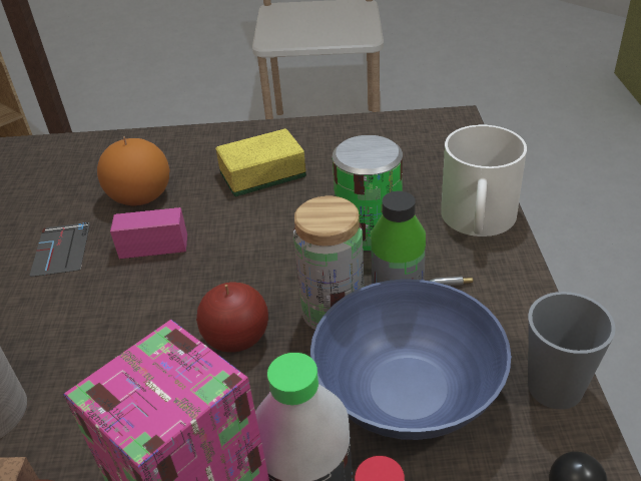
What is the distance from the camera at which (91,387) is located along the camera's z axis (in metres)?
0.375

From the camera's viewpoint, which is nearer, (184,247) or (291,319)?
(291,319)

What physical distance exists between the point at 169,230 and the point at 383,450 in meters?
0.344

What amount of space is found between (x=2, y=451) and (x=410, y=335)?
14.43 inches

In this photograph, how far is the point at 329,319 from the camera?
0.614m

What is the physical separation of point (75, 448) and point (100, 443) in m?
0.248

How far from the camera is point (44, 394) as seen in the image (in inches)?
25.22

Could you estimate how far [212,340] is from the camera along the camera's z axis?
63.4 centimetres

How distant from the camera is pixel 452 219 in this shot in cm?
77.9

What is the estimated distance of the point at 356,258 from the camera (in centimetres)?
61.9

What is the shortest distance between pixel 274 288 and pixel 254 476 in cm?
32.0

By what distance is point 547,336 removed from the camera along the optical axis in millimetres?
598

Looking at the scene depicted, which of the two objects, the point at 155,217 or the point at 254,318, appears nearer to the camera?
the point at 254,318

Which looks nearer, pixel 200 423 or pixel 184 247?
pixel 200 423

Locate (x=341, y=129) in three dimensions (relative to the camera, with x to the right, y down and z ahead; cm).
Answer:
(2.9, -15.6, 96.9)

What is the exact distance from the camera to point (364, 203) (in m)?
0.717

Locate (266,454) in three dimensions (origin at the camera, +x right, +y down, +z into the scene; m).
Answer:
(-0.033, 0.134, 0.432)
